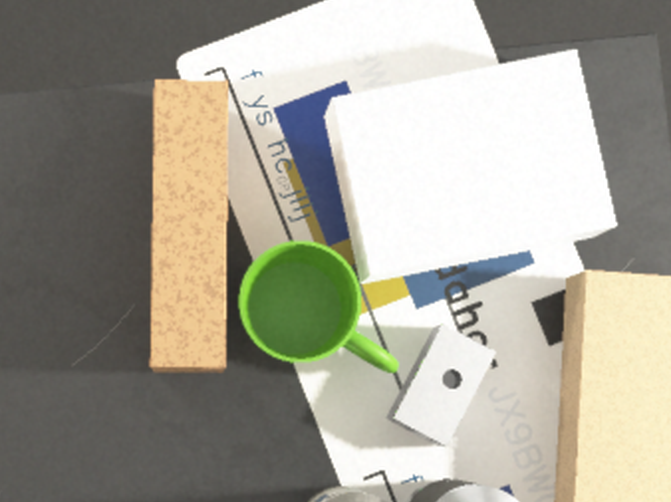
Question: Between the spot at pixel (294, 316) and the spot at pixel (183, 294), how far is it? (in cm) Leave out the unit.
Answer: 11.4

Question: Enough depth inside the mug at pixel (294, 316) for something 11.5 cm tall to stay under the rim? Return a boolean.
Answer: false

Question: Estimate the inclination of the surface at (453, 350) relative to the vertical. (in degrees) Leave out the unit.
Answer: 90

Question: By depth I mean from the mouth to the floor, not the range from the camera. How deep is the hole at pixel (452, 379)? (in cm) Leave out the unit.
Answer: 2.6

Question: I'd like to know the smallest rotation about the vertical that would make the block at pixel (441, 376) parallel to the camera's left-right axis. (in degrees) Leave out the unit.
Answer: 62

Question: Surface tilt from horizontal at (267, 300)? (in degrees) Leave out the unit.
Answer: 0

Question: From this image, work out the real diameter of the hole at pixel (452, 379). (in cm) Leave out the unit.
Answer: 1.3

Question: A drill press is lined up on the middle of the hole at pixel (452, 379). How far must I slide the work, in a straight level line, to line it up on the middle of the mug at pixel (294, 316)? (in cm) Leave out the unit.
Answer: 11.3

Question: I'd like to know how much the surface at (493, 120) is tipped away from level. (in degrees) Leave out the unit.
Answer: 0

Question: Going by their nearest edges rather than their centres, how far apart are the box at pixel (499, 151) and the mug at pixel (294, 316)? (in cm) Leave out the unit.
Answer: 0.9

